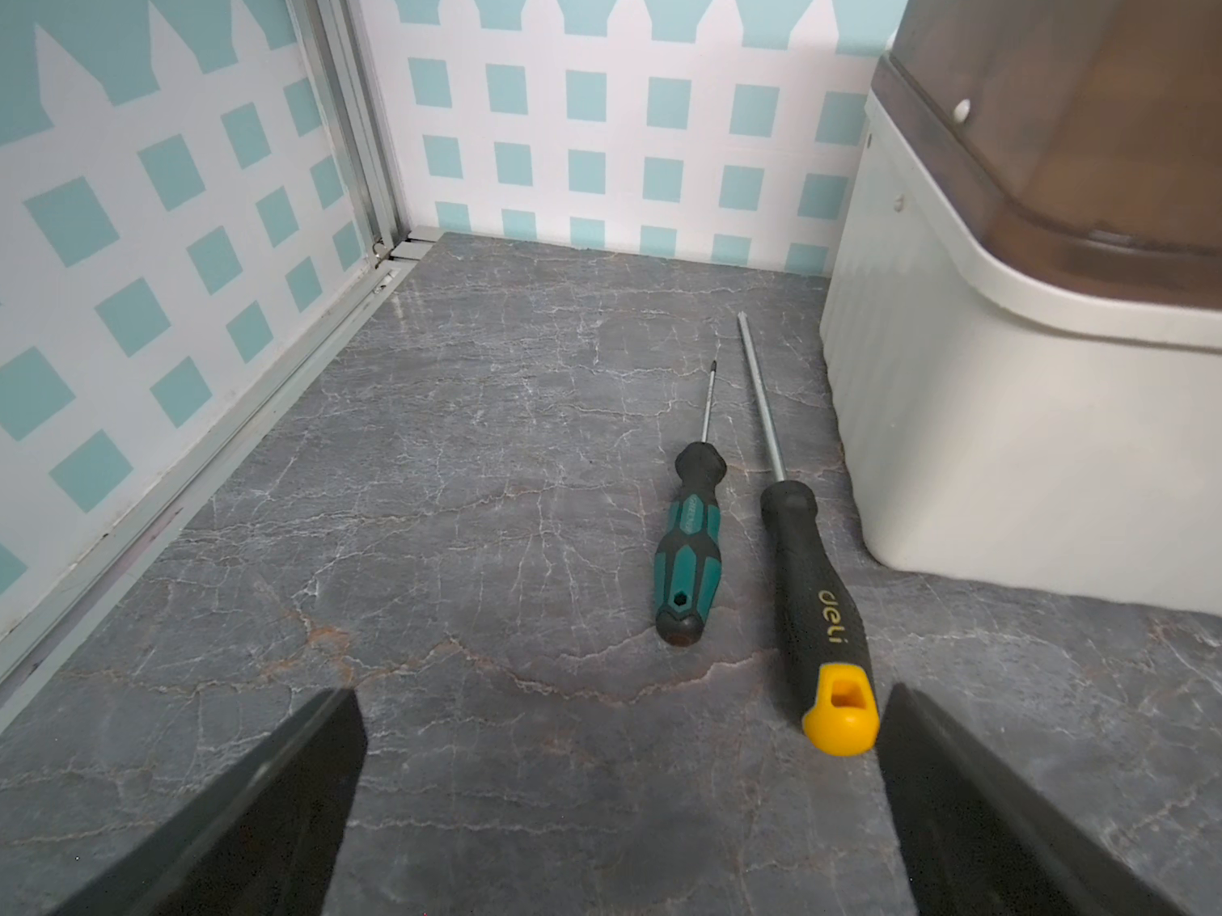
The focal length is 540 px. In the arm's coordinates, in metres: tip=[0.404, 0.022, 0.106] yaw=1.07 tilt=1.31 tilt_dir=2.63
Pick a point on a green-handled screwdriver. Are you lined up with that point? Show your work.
Green-handled screwdriver: pixel (691, 533)
Where the gripper would land if lowered vertically: (604, 864)
Error right in the picture ~ 0.032 m
Error up in the picture ~ 0.092 m
Picture right, in the arm's axes = (cos(yaw), sin(yaw)) = (cos(1.07), sin(1.07)) = (0.480, 0.877)
Picture up, in the arm's axes = (-sin(yaw), cos(yaw)) = (-0.877, 0.480)
Move = error right * picture right + error up * picture up = 0.032 * (0.480, 0.877) + 0.092 * (-0.877, 0.480) = (-0.065, 0.072) m
Target = tip + move = (0.404, 0.022) + (-0.065, 0.072) = (0.339, 0.094) m
Length of the move = sqrt((-0.065)**2 + 0.072**2) = 0.097 m
Lined up (within 0.02 m)? 0.097 >= 0.02, so no
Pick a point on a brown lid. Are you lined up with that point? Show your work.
Brown lid: pixel (1126, 141)
Where the gripper would land if lowered vertically: (604, 864)
Error right in the picture ~ 0.107 m
Error up in the picture ~ 0.085 m
Picture right, in the arm's axes = (cos(yaw), sin(yaw)) = (cos(1.07), sin(1.07)) = (0.480, 0.877)
Picture up, in the arm's axes = (-sin(yaw), cos(yaw)) = (-0.877, 0.480)
Move = error right * picture right + error up * picture up = 0.107 * (0.480, 0.877) + 0.085 * (-0.877, 0.480) = (-0.023, 0.135) m
Target = tip + move = (0.404, 0.022) + (-0.023, 0.135) = (0.381, 0.157) m
Length of the move = sqrt((-0.023)**2 + 0.135**2) = 0.137 m
Lined up (within 0.02 m)? 0.137 >= 0.02, so no
